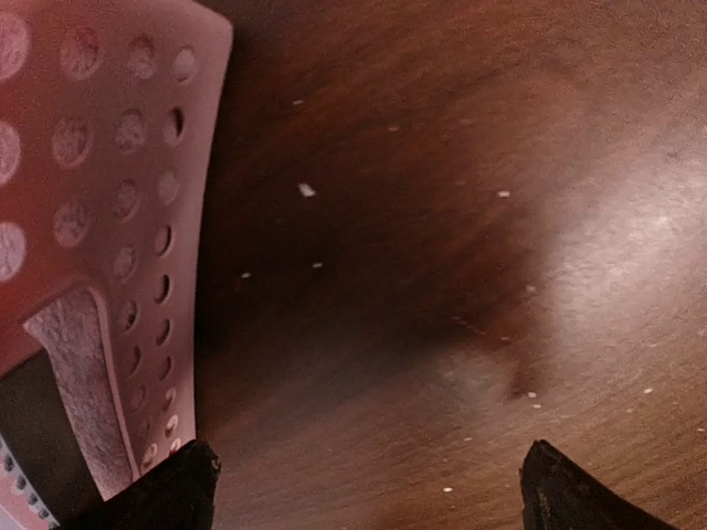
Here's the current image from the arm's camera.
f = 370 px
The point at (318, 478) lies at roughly 14.4 cm from the camera.
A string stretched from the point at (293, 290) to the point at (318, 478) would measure 9.0 cm.
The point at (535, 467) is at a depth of 8.6 cm.
